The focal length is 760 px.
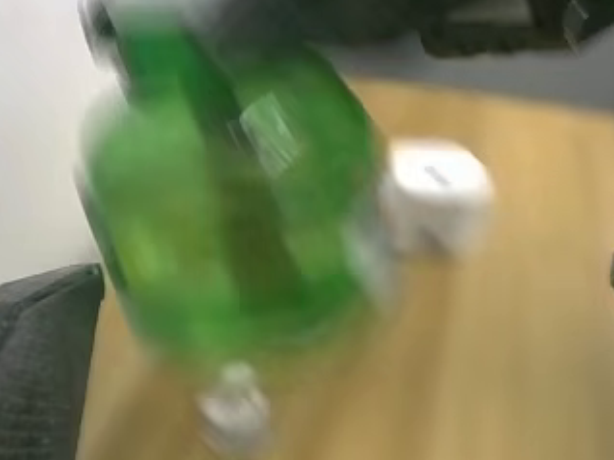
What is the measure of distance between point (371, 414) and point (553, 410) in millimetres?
77

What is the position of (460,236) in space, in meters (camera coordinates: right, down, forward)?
(0.082, 0.003, 0.410)

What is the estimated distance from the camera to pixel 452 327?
0.363 metres

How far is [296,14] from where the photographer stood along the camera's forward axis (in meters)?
0.103

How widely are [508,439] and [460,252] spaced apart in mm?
123

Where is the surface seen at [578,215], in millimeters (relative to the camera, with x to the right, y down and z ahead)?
(156, -9, 443)

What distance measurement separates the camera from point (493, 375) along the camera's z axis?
33.8cm

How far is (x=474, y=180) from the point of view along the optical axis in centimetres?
40.5

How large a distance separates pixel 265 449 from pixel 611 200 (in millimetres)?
277

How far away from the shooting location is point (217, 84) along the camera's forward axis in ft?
0.331

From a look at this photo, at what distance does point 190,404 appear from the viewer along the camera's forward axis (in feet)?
1.043

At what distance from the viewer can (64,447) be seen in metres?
0.083

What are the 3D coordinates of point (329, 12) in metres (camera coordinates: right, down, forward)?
(0.003, -0.030, 0.105)

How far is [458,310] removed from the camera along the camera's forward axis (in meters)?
0.372

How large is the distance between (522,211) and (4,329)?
39.8 centimetres

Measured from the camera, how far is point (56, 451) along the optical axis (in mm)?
80
